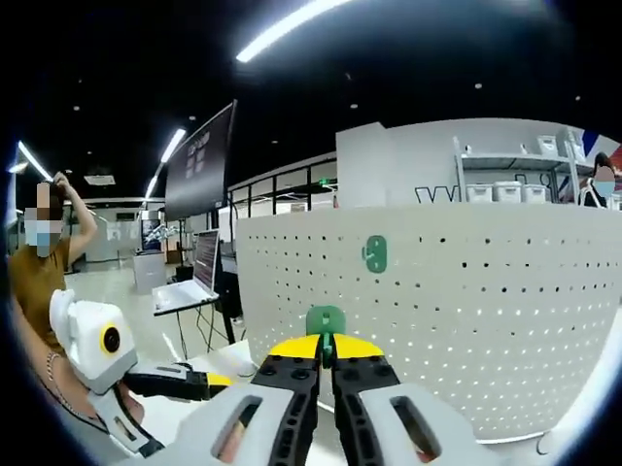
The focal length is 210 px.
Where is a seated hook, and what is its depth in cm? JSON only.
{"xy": [374, 252], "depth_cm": 24.0}
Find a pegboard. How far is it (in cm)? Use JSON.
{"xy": [436, 291], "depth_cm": 19.6}
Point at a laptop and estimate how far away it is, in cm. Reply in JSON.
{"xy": [190, 285], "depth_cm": 76.6}
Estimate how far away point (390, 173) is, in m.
2.628
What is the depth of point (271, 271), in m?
0.356
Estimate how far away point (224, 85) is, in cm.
170.0
